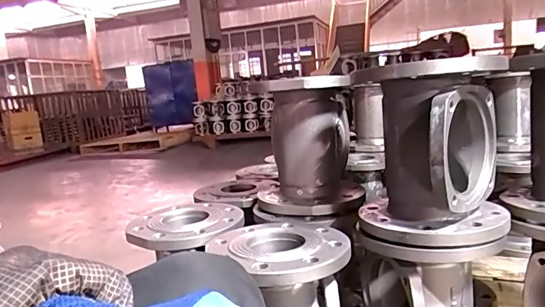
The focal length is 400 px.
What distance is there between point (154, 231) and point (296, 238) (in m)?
0.23

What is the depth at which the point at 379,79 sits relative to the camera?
496 millimetres

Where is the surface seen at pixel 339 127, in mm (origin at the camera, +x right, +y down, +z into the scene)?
(117, -46, 703)

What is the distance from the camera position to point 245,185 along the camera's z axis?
0.91 metres

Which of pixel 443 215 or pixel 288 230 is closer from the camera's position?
pixel 443 215

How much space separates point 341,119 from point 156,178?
2358 millimetres

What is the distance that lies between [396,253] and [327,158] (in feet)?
0.71

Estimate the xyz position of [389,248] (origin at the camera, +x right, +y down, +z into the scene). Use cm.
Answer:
(14.8, 12.0, 51.1)

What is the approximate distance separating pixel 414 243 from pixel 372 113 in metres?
0.76

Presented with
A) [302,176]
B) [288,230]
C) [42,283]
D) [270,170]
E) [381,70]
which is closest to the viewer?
[42,283]

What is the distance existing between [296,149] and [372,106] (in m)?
0.58

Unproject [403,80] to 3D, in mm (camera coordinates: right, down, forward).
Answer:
(154, -85, 476)

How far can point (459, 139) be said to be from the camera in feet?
1.85

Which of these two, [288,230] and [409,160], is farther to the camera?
[288,230]

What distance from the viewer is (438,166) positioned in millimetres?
452

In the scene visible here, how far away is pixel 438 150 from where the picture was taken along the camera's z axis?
17.69 inches

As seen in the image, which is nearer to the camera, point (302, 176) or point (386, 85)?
point (386, 85)

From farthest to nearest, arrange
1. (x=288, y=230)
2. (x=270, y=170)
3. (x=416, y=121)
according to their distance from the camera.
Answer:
1. (x=270, y=170)
2. (x=288, y=230)
3. (x=416, y=121)

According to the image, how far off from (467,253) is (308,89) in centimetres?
32.0

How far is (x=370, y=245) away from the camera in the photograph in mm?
536

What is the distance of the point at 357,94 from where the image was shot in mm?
1193

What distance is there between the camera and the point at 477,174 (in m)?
0.54

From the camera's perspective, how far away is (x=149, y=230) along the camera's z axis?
0.64m
